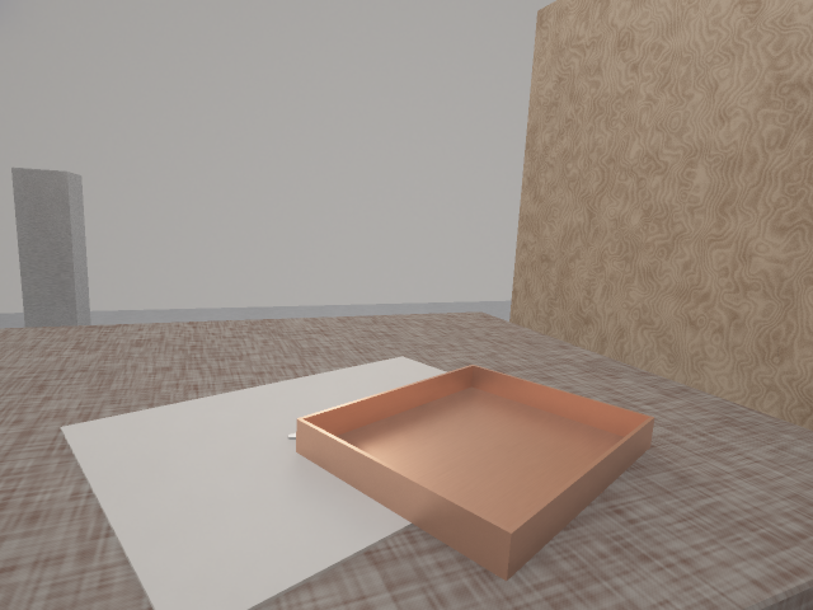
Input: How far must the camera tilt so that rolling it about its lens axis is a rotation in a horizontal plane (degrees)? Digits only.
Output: 80
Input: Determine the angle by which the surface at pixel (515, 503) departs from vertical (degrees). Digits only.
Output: 90
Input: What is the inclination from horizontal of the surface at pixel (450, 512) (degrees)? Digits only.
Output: 90
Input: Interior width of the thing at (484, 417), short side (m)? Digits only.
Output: 0.171
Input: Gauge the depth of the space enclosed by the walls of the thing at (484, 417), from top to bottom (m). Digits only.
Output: 0.023
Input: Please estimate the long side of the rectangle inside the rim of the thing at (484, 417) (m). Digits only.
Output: 0.210
